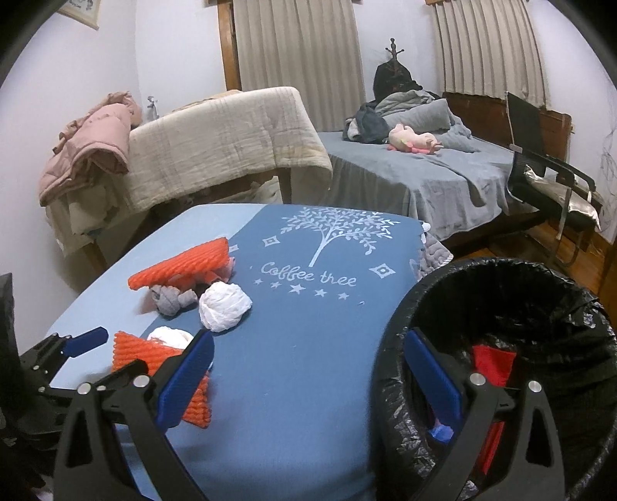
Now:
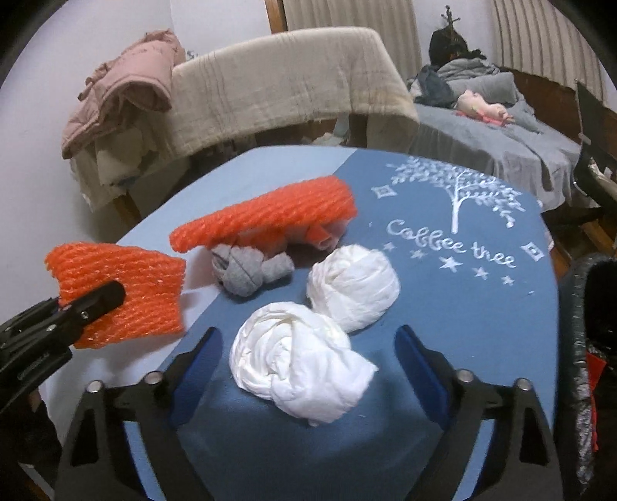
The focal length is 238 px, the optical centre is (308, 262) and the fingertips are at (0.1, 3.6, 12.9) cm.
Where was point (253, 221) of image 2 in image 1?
[170, 271]
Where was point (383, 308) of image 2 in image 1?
[236, 316]
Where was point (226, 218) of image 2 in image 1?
[156, 270]
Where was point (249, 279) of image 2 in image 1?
[170, 304]
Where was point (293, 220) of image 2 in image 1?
[190, 270]
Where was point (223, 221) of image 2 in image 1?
[155, 271]
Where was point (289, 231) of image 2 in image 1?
[195, 275]
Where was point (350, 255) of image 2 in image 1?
[215, 287]
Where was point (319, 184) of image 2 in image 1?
[209, 245]
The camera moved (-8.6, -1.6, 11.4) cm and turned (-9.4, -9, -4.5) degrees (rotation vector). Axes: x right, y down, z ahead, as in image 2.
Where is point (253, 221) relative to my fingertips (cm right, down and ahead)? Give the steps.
Match in image 1: (170, 271)
Lens distortion: too large to triangulate
Depth ≈ 15.7 cm
Right of the camera ≈ -3.8 cm
Down from the camera ≈ -2.8 cm
Offset = (right, down, depth) − fingertips = (-3.8, -2.8, 15.7) − (0.1, 3.6, 12.9) = (-3.9, -6.4, 2.8) cm
Is that point where the fingertips would close? no
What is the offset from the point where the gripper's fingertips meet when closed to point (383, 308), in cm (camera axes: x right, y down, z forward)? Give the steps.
Match in image 1: (236, 316)
Lens distortion: too large to triangulate
Depth ≈ 13.7 cm
Right of the camera ≈ 4.5 cm
Down from the camera ≈ 2.8 cm
Offset = (right, down, depth) − fingertips = (4.5, 2.8, 13.7) − (0.1, 3.6, 12.9) = (4.4, -0.8, 0.8) cm
Is that point where the fingertips would close? maybe
